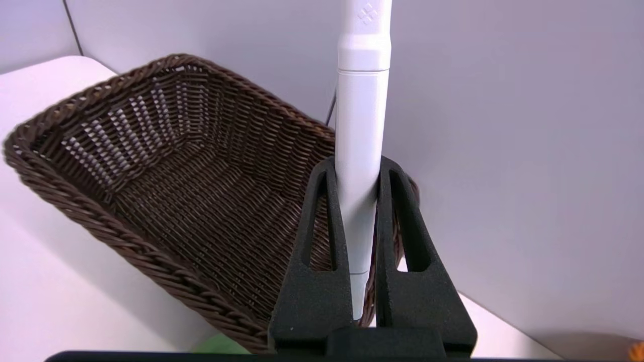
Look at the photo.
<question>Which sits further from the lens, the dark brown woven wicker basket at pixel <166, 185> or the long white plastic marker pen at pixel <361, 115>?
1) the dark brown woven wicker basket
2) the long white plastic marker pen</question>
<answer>1) the dark brown woven wicker basket</answer>
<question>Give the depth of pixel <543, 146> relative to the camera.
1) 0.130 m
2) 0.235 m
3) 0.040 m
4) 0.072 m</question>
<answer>2) 0.235 m</answer>
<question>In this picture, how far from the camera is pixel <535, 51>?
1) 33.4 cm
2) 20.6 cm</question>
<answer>2) 20.6 cm</answer>
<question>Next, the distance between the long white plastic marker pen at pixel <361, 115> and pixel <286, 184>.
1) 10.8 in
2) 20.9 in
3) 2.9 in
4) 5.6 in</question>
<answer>1) 10.8 in</answer>
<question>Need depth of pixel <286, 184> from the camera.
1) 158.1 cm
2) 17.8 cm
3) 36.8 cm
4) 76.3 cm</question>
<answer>3) 36.8 cm</answer>
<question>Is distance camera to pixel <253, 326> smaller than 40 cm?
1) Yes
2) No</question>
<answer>1) Yes</answer>
